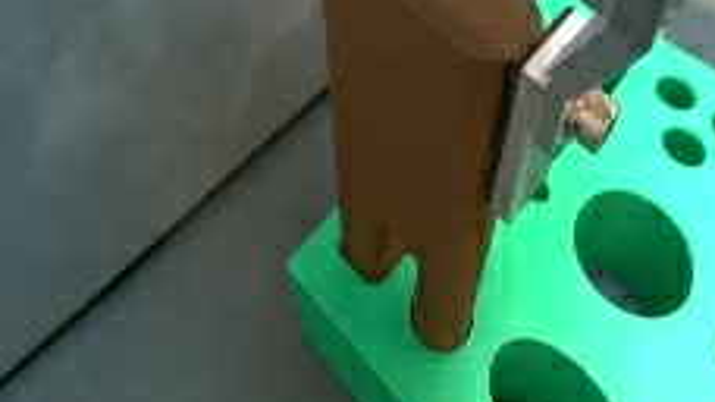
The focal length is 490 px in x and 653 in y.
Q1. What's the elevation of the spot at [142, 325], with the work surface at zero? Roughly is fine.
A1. About 0 centimetres

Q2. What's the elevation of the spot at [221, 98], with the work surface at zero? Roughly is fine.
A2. About 3 centimetres

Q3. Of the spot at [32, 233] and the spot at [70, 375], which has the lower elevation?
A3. The spot at [70, 375]

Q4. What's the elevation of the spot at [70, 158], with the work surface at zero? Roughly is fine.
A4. About 5 centimetres

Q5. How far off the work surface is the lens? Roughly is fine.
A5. About 23 centimetres

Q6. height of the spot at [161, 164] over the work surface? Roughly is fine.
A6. About 3 centimetres

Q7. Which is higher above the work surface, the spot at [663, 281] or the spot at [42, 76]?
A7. The spot at [42, 76]

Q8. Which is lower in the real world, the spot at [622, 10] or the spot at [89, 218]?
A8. The spot at [89, 218]

